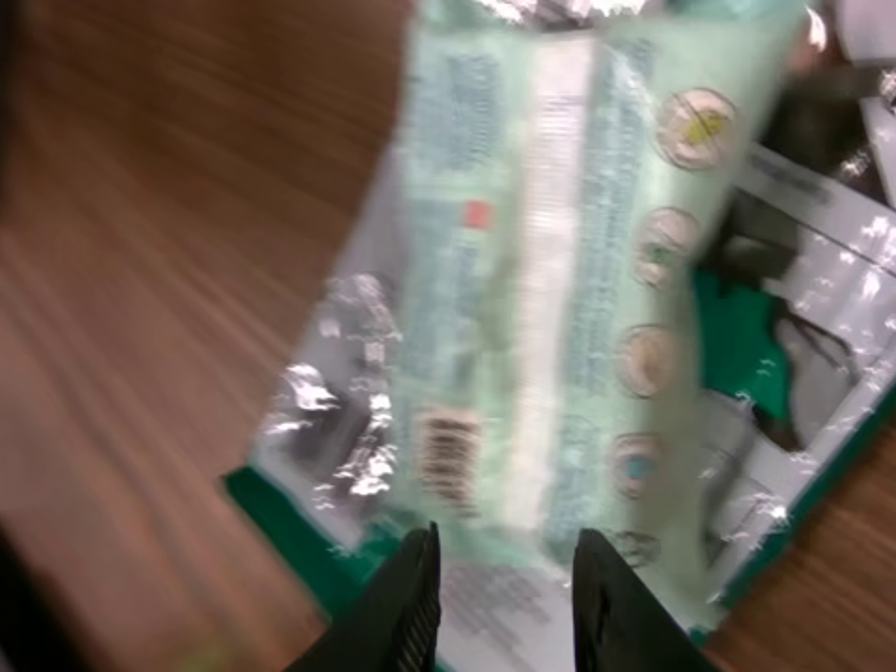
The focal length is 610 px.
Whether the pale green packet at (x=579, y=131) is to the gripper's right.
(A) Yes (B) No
A
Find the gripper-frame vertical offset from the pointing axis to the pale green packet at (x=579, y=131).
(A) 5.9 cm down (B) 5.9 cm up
B
